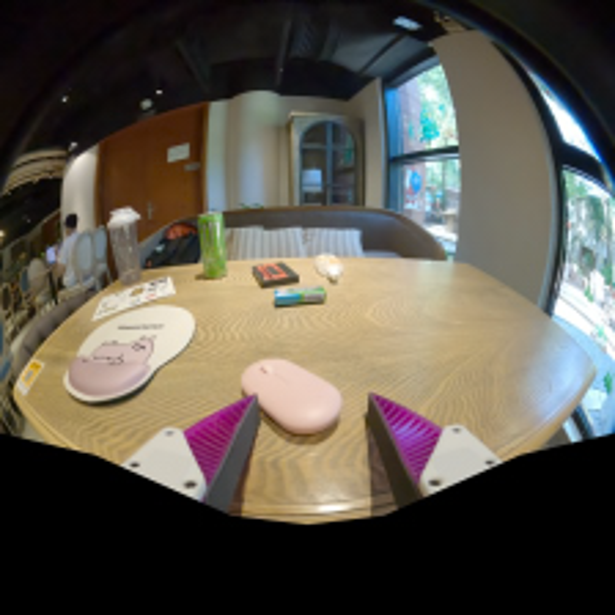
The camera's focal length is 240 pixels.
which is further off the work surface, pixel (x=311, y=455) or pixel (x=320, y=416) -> It's pixel (x=320, y=416).
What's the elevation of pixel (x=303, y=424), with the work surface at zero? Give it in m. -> Its height is 0.024 m.
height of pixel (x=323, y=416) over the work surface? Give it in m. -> It's 0.027 m up.
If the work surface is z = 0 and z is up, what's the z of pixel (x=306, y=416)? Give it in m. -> It's 0.027 m up.
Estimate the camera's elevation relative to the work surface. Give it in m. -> The camera is at 0.171 m.
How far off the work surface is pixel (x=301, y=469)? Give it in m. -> It's 0.000 m up.
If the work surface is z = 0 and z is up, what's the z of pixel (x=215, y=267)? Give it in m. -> Its height is 0.028 m.
